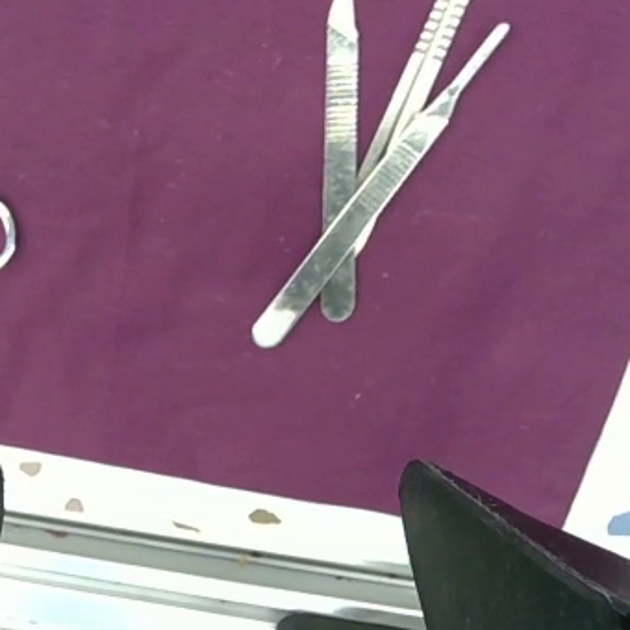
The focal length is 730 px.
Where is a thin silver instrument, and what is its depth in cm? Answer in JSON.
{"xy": [425, 128], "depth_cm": 23.0}
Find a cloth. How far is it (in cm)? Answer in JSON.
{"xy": [145, 93], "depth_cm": 23.5}
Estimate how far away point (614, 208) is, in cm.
23.5
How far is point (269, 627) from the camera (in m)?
0.32
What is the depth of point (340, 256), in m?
0.25
